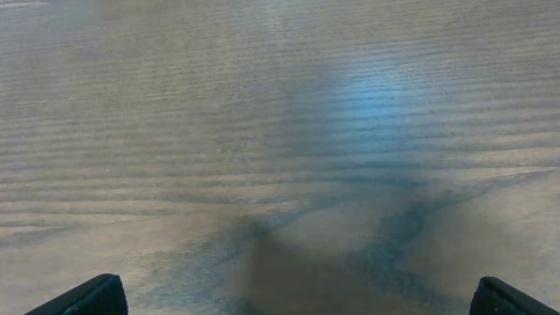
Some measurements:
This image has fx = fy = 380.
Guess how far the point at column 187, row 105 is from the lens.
approx. 0.230 meters
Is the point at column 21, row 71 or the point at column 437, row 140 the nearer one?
the point at column 437, row 140
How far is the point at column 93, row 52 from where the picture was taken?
approx. 0.260 meters
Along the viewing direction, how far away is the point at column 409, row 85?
approx. 0.216 meters
